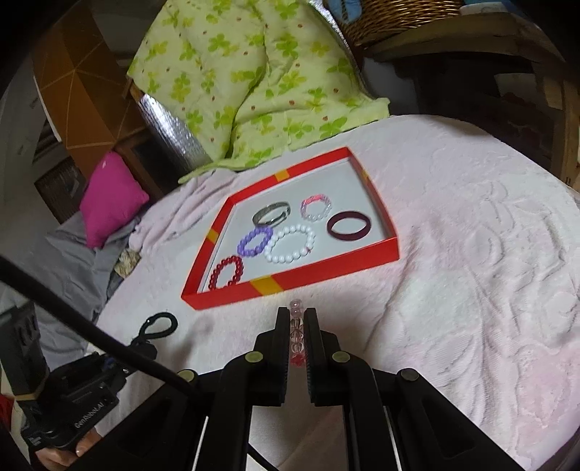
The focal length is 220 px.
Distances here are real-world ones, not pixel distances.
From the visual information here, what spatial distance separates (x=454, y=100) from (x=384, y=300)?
93.7 cm

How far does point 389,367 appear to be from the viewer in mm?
136

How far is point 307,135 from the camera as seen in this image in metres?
0.627

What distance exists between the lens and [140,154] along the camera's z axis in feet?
2.670

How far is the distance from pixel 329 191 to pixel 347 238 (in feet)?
0.374

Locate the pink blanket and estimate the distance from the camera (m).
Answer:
[471,254], 0.162 m

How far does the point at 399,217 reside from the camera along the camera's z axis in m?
0.242

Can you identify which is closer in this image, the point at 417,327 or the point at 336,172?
the point at 417,327

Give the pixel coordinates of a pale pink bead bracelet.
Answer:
(296, 322)

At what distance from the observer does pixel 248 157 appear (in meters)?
0.716

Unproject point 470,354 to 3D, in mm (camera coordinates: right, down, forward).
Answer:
(128, 71, 111)

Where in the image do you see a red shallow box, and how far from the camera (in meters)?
(326, 266), 0.206 meters

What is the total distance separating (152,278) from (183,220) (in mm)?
228

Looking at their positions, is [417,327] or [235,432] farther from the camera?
[417,327]

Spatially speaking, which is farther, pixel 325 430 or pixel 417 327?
pixel 417 327

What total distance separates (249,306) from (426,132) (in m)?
0.472

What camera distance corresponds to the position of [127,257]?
2.111 ft

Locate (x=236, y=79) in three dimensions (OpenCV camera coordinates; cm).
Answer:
(-22.2, -68.5, 64.7)

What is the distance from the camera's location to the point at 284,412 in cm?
14.6

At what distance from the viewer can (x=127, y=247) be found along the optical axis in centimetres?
67.8
